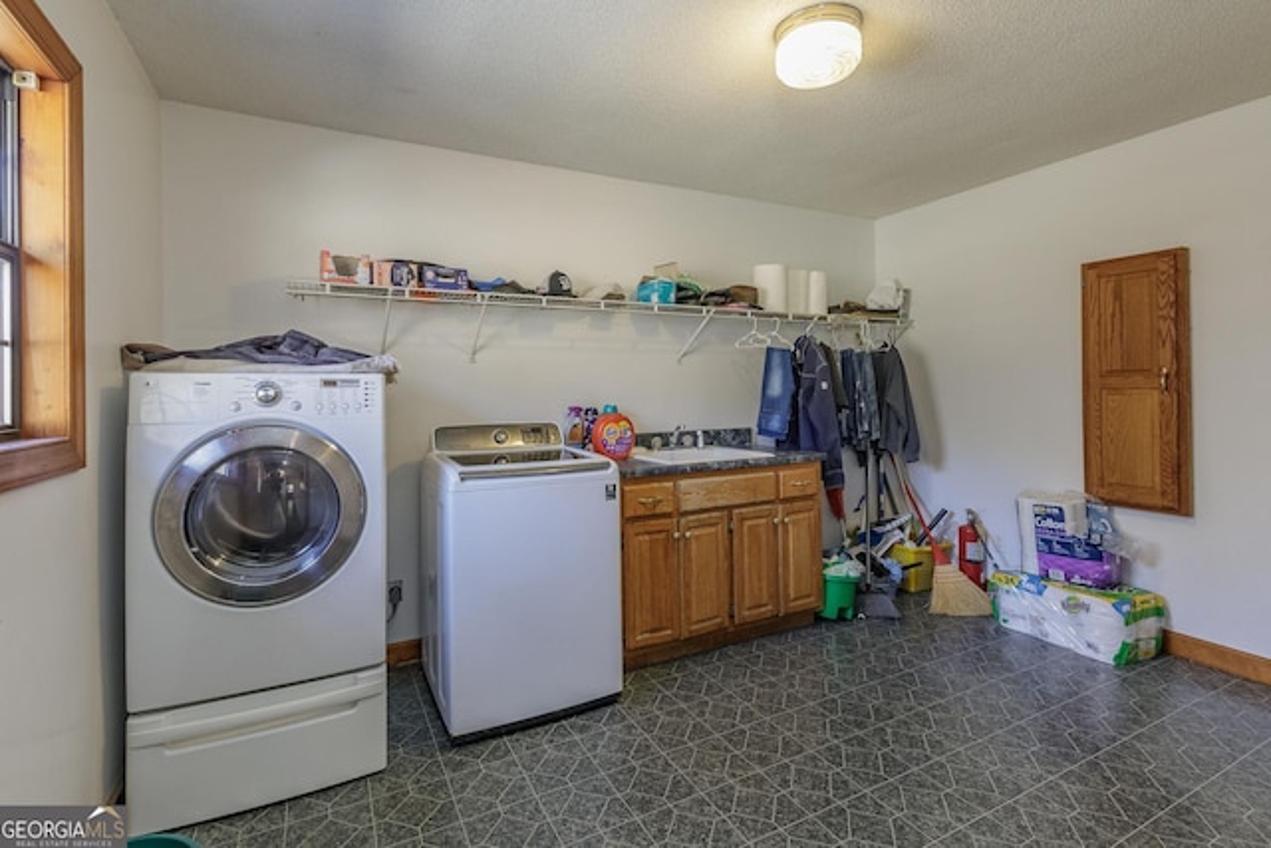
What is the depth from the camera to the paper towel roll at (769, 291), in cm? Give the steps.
Opposite edges: (771, 263), (771, 312)
Real size across the line of sight: about 28.5 cm
Apparent size = 312 - 263 = 49 px
Focal length: about 610 px
Depth = focal length * real size / apparent size = 610 * 28.5 / 49 = 354.8 cm
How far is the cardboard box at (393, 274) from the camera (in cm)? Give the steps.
Opposite edges: (371, 273), (419, 274)
Real size across the line of sight: about 20.5 cm
Apparent size = sqrt((419 - 371)^2 + (274 - 273)^2) = 48 px
Depth = focal length * real size / apparent size = 610 * 20.5 / 48 = 260.5 cm
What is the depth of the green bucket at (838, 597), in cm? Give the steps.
Opposite edges: (838, 574), (838, 621)
Real size across the line of sight: about 24.6 cm
Apparent size = 621 - 574 = 47 px
Depth = focal length * real size / apparent size = 610 * 24.6 / 47 = 319.3 cm
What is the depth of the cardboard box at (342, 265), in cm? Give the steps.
Opposite edges: (319, 265), (371, 270)
Real size across the line of sight: about 21.7 cm
Apparent size = sqrt((371 - 319)^2 + (270 - 265)^2) = 52 px
Depth = focal length * real size / apparent size = 610 * 21.7 / 52 = 254.6 cm
